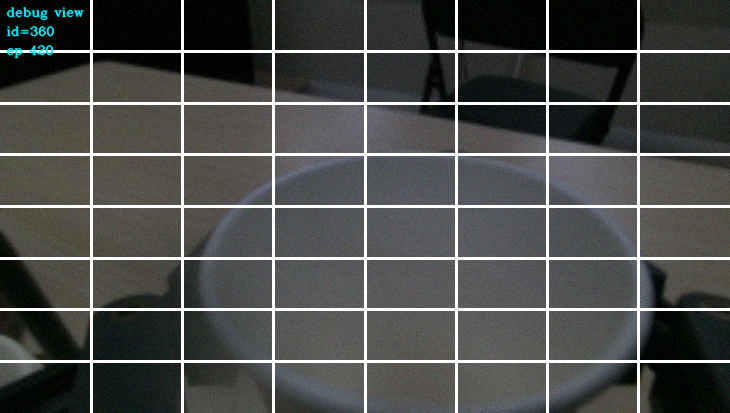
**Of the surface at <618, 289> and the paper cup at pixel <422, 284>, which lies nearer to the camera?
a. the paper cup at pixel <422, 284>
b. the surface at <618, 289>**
b

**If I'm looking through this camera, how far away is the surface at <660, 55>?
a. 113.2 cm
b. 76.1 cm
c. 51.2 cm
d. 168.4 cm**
a

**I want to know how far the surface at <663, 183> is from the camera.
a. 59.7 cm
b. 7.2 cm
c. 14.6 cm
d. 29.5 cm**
d

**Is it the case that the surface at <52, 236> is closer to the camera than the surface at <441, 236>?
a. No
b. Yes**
a

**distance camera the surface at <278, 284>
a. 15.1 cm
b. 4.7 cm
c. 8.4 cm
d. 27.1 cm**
c

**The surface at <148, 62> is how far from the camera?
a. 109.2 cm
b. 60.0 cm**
a

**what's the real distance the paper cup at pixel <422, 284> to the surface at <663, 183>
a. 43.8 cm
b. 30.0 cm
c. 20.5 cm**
b

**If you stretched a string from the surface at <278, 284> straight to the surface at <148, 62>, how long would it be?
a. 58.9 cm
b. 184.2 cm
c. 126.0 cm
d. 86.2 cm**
c

